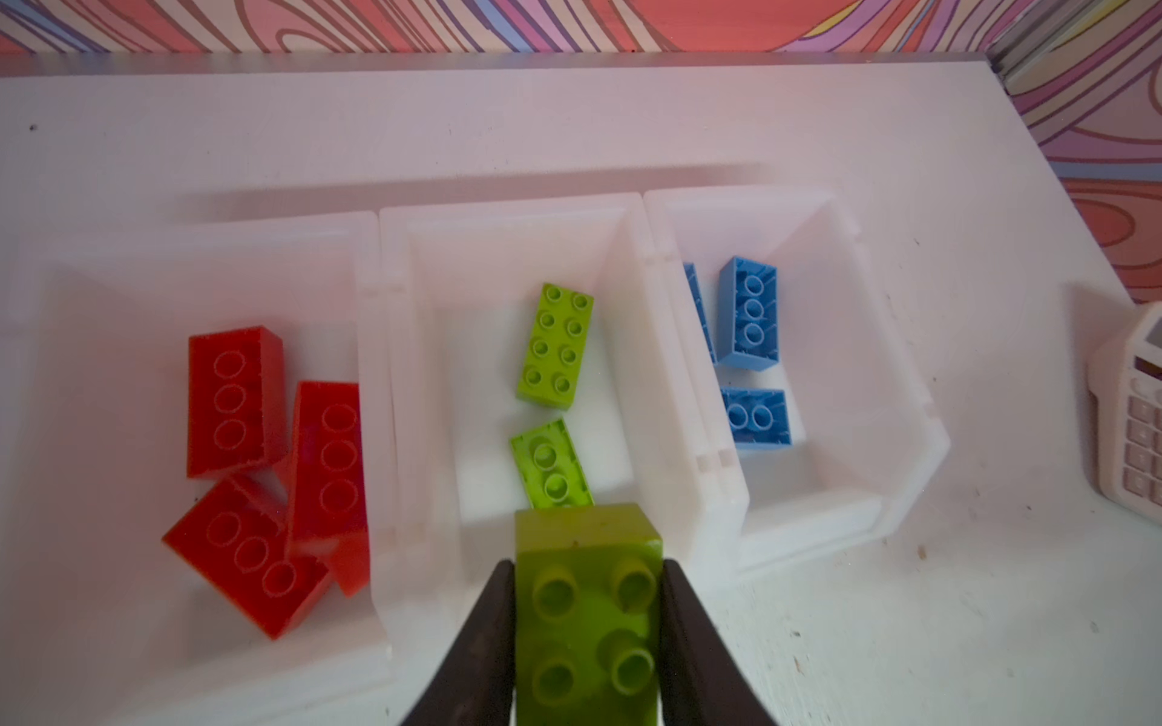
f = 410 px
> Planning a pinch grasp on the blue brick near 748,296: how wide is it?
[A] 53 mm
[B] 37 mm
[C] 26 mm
B
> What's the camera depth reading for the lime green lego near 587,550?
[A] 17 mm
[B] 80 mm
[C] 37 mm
B
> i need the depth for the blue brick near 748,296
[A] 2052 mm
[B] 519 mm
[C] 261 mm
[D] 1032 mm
C
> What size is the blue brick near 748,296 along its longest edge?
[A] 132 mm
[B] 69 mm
B
